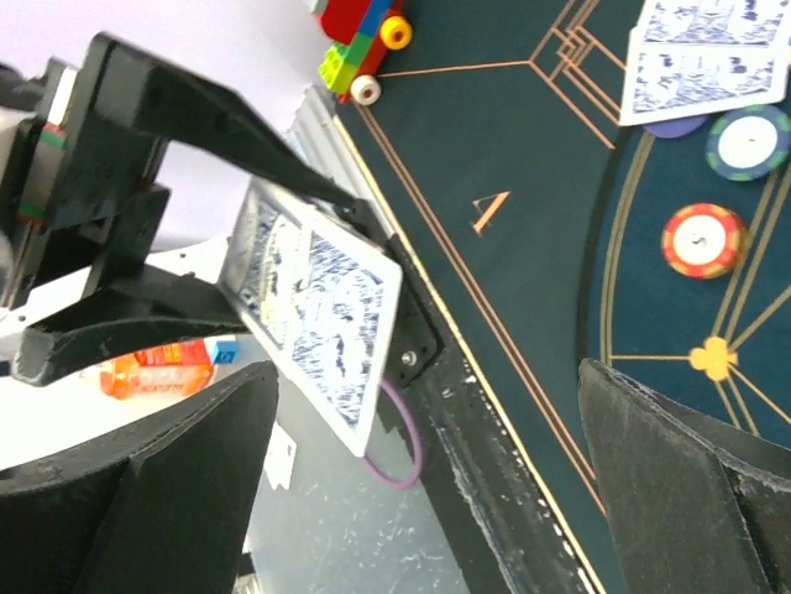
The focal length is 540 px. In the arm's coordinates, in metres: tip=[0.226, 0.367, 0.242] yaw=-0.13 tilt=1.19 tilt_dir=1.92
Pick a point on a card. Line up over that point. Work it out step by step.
Card: pixel (686, 81)
Going straight down, the gripper lands at: (728, 392)
Gap right in the image ~ -0.001 m
Gap up in the image ~ 0.177 m
Image right, in the arm's axes = (cos(yaw), sin(yaw)) = (cos(-0.13), sin(-0.13)) = (0.992, -0.130)
Image up, in the arm's axes = (-sin(yaw), cos(yaw)) = (0.130, 0.992)
Move = gap right * image right + gap up * image up = -0.001 * (0.992, -0.130) + 0.177 * (0.130, 0.992) = (0.022, 0.176) m
Goal = tip + move = (0.226, 0.367) + (0.022, 0.176) = (0.248, 0.543) m
Length of the move = sqrt(0.022**2 + 0.176**2) = 0.177 m
Lined up to begin with (within 0.02 m)? 0.177 >= 0.02, so no
